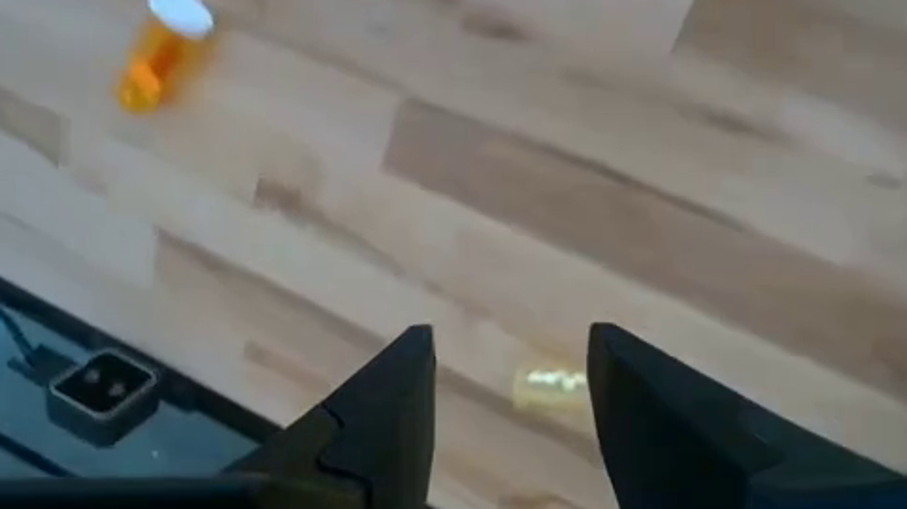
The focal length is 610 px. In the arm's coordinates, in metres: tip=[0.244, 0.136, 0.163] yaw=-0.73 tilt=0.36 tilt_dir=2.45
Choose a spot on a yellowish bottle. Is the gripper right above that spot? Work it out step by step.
Yellowish bottle: pixel (551, 387)
Spot straight below the gripper: (629, 151)
Gap right in the image ≈ -0.026 m
Gap up in the image ≈ -0.121 m
Image right, in the arm's axes = (cos(yaw), sin(yaw)) = (cos(-0.73), sin(-0.73)) = (0.745, -0.667)
Image up, in the arm's axes = (-sin(yaw), cos(yaw)) = (0.667, 0.745)
Move = gap right × image right + gap up × image up = -0.026 × (0.745, -0.667) + (-0.121) × (0.667, 0.745) = (-0.100, -0.073) m
Target = tip + move = (0.244, 0.136) + (-0.100, -0.073) = (0.144, 0.063) m
Length of the move = √((-0.100)² + (-0.073)²) = 0.124 m
Lined up (within 0.02 m)? 0.124 ≥ 0.02, so no
